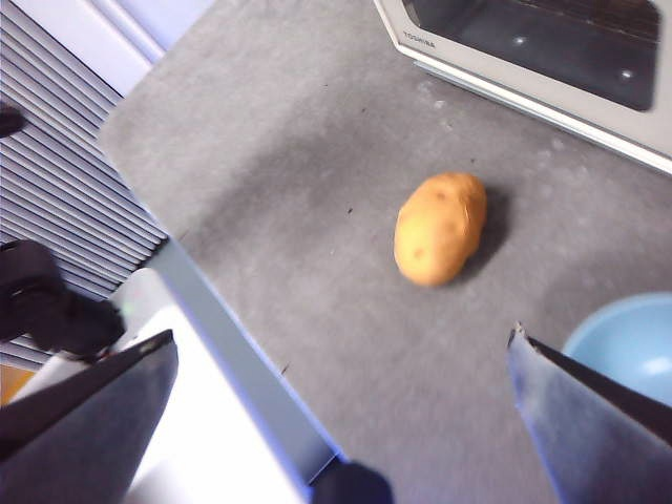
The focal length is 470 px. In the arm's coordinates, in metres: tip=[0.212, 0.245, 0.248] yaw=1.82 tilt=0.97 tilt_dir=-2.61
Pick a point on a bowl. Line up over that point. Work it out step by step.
Bowl: pixel (631, 341)
Where the gripper would land: (473, 458)
Offset right in the image ≈ 0.107 m
Offset up in the image ≈ 0.057 m
Image right, in the arm's axes = (cos(yaw), sin(yaw)) = (cos(1.82), sin(1.82)) = (-0.247, 0.969)
Image up, in the arm's axes = (-sin(yaw), cos(yaw)) = (-0.969, -0.247)
Move = offset right × image right + offset up × image up = 0.107 × (-0.247, 0.969) + 0.057 × (-0.969, -0.247) = (-0.082, 0.090) m
Goal = tip + move = (0.212, 0.245) + (-0.082, 0.090) = (0.130, 0.335) m
Distance to move = √((-0.082)² + 0.090²) = 0.122 m
Lined up before moving (within 0.02 m)? 0.122 ≥ 0.02, so no
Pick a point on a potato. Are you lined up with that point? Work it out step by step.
Potato: pixel (441, 227)
Where the gripper would land: (473, 458)
Offset right in the image ≈ 0.006 m (as if seen from straight overhead; perspective puts the point's pixel left of the landing spot)
Offset up in the image ≈ 0.150 m
Image right, in the arm's axes = (cos(yaw), sin(yaw)) = (cos(1.82), sin(1.82)) = (-0.247, 0.969)
Image up, in the arm's axes = (-sin(yaw), cos(yaw)) = (-0.969, -0.247)
Move = offset right × image right + offset up × image up = 0.006 × (-0.247, 0.969) + 0.150 × (-0.969, -0.247) = (-0.147, -0.031) m
Goal = tip + move = (0.212, 0.245) + (-0.147, -0.031) = (0.065, 0.214) m
Distance to move = √((-0.147)² + (-0.031)²) = 0.150 m
Lined up (within 0.02 m)? 0.150 ≥ 0.02, so no
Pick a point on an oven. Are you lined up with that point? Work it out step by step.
Oven: pixel (547, 42)
Where the gripper would land: (473, 458)
Offset right in the image ≈ 0.098 m
Offset up in the image ≈ 0.240 m
Image right, in the arm's axes = (cos(yaw), sin(yaw)) = (cos(1.82), sin(1.82)) = (-0.247, 0.969)
Image up, in the arm's axes = (-sin(yaw), cos(yaw)) = (-0.969, -0.247)
Move = offset right × image right + offset up × image up = 0.098 × (-0.247, 0.969) + 0.240 × (-0.969, -0.247) = (-0.257, 0.036) m
Goal = tip + move = (0.212, 0.245) + (-0.257, 0.036) = (-0.045, 0.281) m
Distance to move = √((-0.257)² + 0.036²) = 0.260 m
Lined up (within 0.02 m)? 0.260 ≥ 0.02, so no
